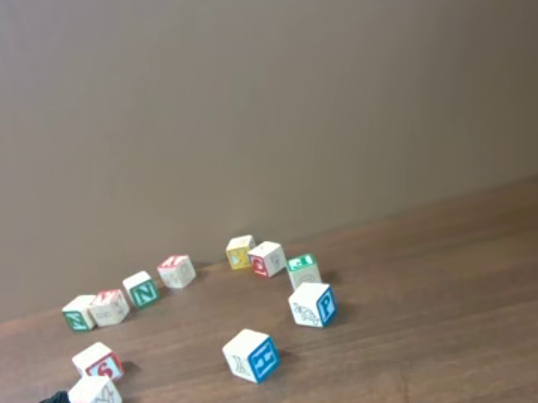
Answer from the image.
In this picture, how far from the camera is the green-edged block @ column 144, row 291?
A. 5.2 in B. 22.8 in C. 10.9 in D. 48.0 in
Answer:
B
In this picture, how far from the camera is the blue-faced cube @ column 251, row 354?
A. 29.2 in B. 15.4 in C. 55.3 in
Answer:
B
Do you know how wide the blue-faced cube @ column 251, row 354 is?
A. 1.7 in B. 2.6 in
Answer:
A
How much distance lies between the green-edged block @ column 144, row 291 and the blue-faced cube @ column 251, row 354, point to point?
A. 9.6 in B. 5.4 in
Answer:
A
